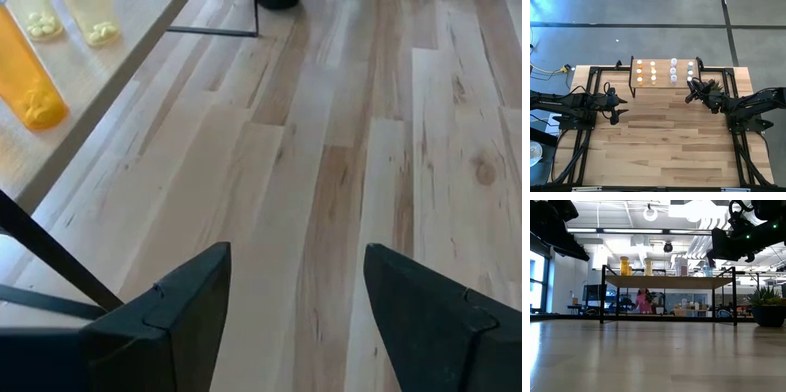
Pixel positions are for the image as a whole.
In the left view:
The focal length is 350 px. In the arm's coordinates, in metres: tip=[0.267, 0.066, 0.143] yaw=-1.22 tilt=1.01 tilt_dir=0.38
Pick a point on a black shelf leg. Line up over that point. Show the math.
Black shelf leg: at (19, 228)
Going straight down, the gripper lands at: (300, 375)
Offset right in the picture: about -0.121 m
Offset up in the picture: about 0.030 m
Picture right, in the arm's axes = (cos(yaw), sin(yaw)) = (cos(-1.22), sin(-1.22)) = (0.344, -0.939)
Picture up, in the arm's axes = (-sin(yaw), cos(yaw)) = (0.939, 0.344)
Move = offset right * picture right + offset up * picture up = -0.121 * (0.344, -0.939) + 0.030 * (0.939, 0.344) = (-0.013, 0.124) m
New position = tip + move = (0.267, 0.066) + (-0.013, 0.124) = (0.254, 0.190) m
Distance to move = sqrt((-0.013)^2 + 0.124^2) = 0.125 m
Lined up already (within 0.02 m)? 0.125 >= 0.02, so no
